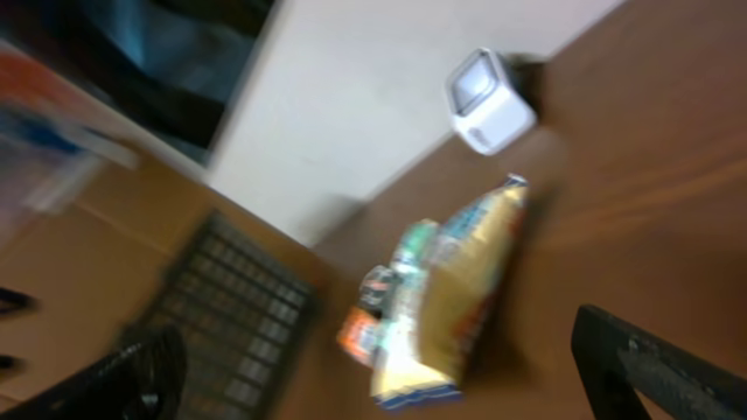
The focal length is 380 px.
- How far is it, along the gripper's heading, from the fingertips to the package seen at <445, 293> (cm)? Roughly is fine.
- 17 centimetres.
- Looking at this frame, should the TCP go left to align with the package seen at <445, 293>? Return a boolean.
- False
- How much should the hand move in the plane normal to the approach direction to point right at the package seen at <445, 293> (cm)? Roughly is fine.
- Right by 6 centimetres and down by 12 centimetres.
